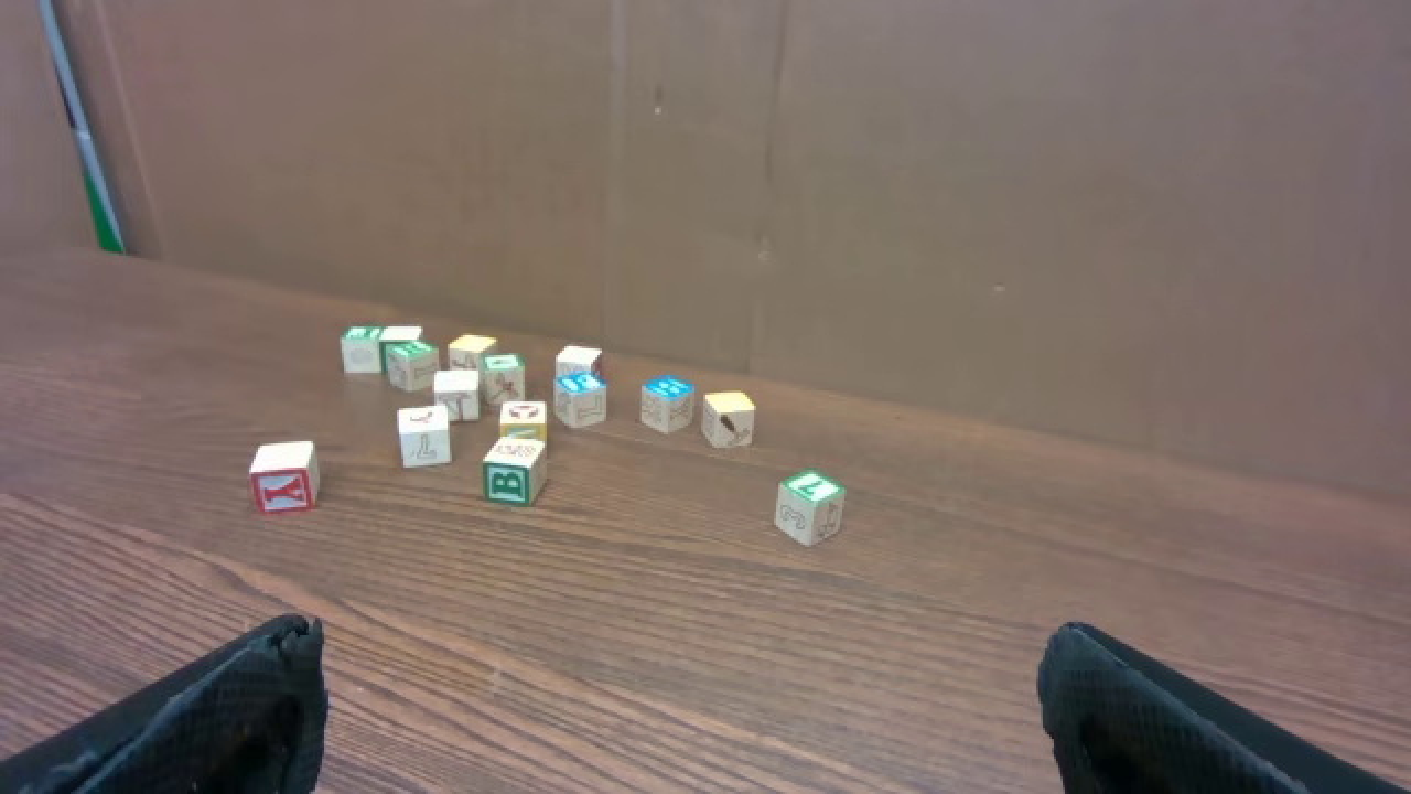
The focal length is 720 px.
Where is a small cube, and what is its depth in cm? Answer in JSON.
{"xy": [287, 462], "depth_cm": 41.6}
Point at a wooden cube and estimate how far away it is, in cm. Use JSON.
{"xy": [516, 462], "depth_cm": 43.4}
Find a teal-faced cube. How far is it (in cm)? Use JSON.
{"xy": [669, 393], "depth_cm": 53.4}
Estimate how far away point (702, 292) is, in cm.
64.6
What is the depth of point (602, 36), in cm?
58.9
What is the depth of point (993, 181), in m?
0.53
